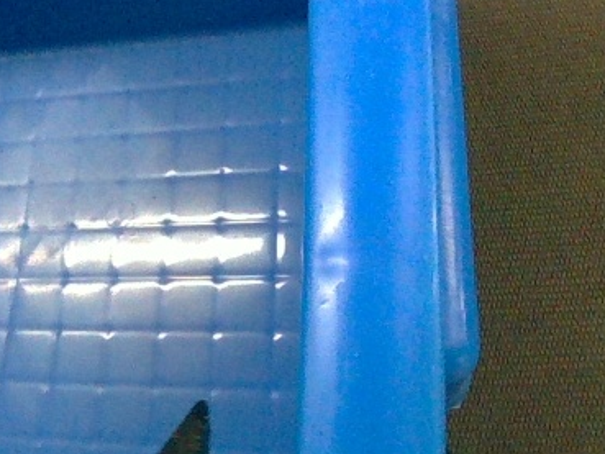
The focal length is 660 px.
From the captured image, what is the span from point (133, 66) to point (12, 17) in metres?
0.068

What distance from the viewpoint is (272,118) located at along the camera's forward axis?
25.6cm

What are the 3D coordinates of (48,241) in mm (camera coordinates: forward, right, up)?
(249, -100, -6)

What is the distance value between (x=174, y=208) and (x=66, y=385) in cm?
7.7

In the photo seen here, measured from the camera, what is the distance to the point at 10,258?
0.247m

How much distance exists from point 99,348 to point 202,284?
4.4cm

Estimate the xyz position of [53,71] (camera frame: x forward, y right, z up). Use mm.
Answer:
(276, -107, 67)

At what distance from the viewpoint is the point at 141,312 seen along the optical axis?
23.6 cm

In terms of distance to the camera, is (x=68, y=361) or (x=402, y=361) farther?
(x=68, y=361)

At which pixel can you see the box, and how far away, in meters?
(23,271), 0.245 meters

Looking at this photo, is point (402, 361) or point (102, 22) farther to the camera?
point (102, 22)

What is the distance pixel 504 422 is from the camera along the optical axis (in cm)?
22.0

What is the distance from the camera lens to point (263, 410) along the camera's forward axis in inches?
8.58

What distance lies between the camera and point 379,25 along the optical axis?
8.1cm

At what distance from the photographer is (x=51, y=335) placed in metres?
0.235

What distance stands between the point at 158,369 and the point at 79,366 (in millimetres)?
30

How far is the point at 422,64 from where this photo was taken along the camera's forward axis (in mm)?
79

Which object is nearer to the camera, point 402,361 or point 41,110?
point 402,361
